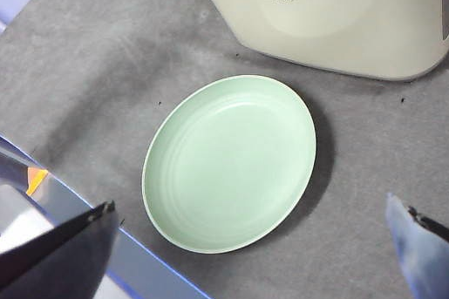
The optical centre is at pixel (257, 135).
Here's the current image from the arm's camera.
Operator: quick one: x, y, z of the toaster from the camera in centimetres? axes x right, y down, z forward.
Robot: (8.3, -10.0, 29.6)
